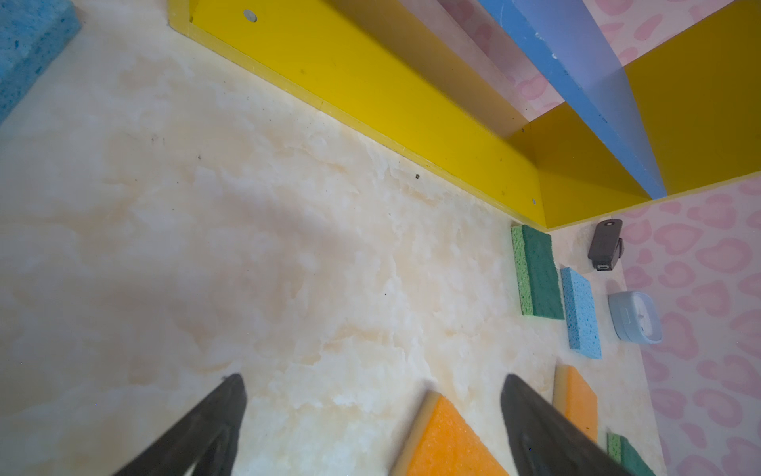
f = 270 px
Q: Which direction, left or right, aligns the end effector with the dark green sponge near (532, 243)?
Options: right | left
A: right
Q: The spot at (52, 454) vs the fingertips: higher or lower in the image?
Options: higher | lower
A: lower
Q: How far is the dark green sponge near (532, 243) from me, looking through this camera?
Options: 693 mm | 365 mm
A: 365 mm
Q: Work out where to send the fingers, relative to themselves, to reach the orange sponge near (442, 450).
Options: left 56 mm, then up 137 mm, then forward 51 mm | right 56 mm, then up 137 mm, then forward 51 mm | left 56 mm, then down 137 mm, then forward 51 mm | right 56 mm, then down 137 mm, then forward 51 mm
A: right 56 mm, then down 137 mm, then forward 51 mm
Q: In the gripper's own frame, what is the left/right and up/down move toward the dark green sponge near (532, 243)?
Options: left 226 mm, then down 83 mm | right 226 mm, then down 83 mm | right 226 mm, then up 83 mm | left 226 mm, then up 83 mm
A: right 226 mm, then down 83 mm
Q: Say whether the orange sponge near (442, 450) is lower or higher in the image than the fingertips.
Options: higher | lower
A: lower
